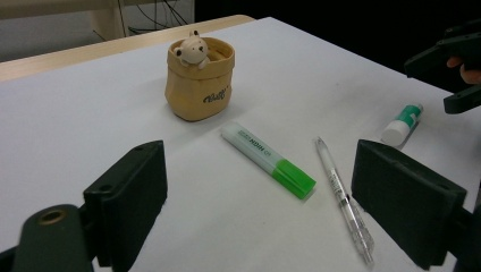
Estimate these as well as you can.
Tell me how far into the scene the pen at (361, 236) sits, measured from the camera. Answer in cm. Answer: The camera is 21.7 cm from the pen at (361, 236).
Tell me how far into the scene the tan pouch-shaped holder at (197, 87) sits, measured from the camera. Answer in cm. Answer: The camera is 27.5 cm from the tan pouch-shaped holder at (197, 87).
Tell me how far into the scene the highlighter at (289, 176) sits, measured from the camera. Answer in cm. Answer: The camera is 24.8 cm from the highlighter at (289, 176).
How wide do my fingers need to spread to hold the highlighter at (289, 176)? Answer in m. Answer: About 0.022 m, judging by the image.
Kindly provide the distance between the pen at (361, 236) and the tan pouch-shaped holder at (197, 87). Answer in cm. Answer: Estimated: 21.8 cm.
